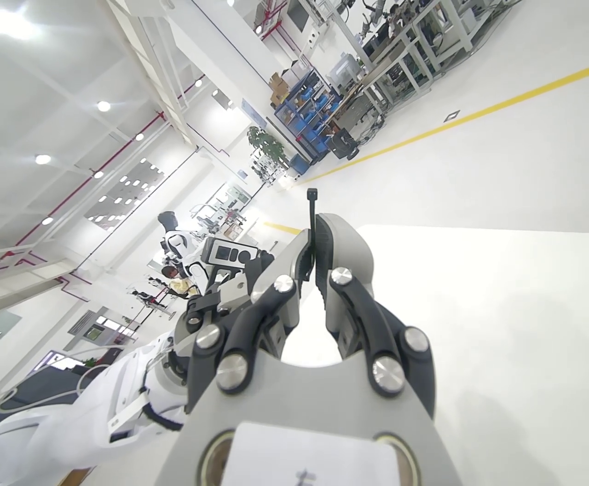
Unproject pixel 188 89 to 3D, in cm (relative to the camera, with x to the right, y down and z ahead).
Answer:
(-414.7, -465.0, 690.1)

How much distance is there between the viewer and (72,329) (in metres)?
6.637

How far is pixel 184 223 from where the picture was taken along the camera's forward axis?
712.9 cm

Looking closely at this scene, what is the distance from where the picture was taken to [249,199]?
7.347 m

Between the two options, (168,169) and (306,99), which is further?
(168,169)

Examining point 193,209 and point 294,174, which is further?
point 193,209

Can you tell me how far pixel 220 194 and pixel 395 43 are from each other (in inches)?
244.53

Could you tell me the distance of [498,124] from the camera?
4.896 ft

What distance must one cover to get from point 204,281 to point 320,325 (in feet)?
9.055

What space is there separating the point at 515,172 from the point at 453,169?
1.349 ft

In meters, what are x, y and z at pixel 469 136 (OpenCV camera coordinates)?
(1.254, -0.720, 1.633)

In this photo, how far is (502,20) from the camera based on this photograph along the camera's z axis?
8.654ft

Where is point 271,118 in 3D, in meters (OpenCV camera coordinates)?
(-1.000, -2.702, 5.053)

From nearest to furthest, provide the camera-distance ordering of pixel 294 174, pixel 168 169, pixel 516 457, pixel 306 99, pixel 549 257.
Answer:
1. pixel 516 457
2. pixel 549 257
3. pixel 306 99
4. pixel 294 174
5. pixel 168 169

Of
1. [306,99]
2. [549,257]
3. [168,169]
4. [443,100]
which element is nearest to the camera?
[549,257]

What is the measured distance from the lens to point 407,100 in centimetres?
324.1

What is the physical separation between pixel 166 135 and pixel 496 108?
875.1 cm

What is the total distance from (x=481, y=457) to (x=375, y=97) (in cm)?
456.3

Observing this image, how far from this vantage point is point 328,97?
4.877 m

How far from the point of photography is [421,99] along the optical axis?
291.2cm

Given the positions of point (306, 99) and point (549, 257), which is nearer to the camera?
point (549, 257)

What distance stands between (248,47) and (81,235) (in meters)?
7.699

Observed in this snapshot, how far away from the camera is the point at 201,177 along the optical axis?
7.223m
